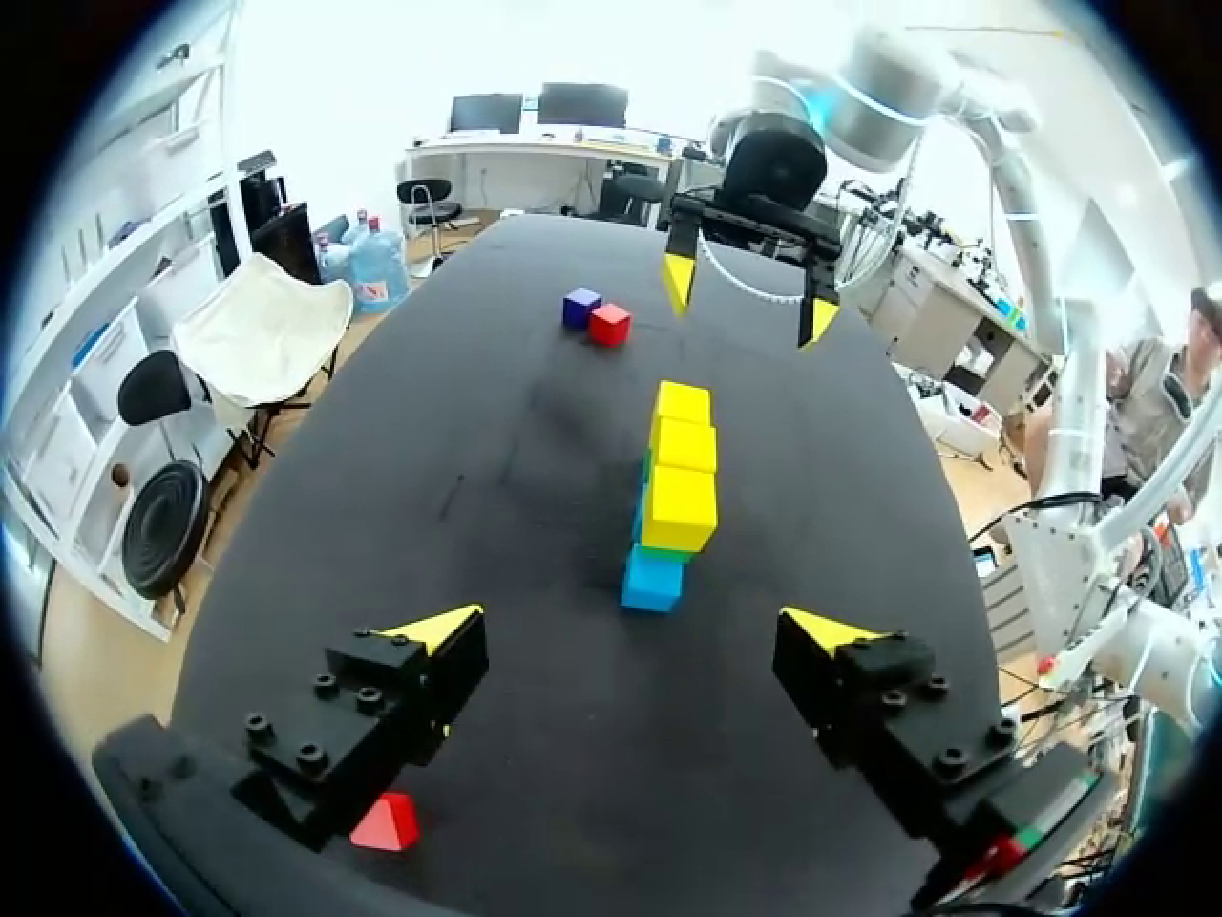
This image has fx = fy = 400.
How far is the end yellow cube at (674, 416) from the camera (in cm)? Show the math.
True span ≈ 3.3 cm
Edges: (653, 413), (710, 421)
Span in the image = sqrt((710 - 653)^2 + (421 - 413)^2) = 58 px
Distance = focal length * true span / span in the image = 400 * 3.3 / 58 = 22.8 cm
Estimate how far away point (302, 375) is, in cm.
84.4
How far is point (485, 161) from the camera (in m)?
2.402
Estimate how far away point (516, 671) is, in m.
0.203
